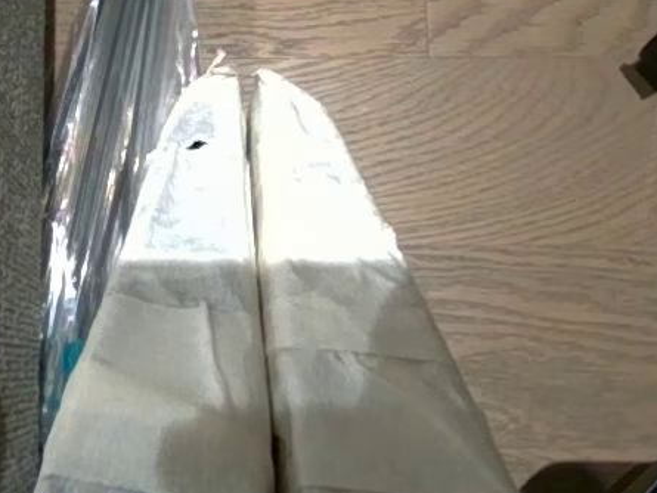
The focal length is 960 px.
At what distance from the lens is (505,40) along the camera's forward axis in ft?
2.105

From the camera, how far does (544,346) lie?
0.631 meters

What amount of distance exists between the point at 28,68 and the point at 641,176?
0.406m

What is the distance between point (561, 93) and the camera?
64.5 cm

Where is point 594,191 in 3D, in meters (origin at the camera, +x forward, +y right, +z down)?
(0.644, 0.164, -0.037)

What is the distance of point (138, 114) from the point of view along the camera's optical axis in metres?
0.543

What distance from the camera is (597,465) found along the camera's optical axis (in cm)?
63.1

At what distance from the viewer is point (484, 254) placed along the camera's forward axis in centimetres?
62.9

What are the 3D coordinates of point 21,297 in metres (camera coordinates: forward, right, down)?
(0.409, -0.135, 0.023)

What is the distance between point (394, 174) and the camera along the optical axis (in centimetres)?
62.3

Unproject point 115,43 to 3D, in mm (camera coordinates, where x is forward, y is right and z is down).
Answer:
(551, -126, -121)

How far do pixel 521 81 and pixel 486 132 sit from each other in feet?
0.135

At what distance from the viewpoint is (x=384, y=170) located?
62.4cm

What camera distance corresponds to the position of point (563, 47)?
0.648 meters
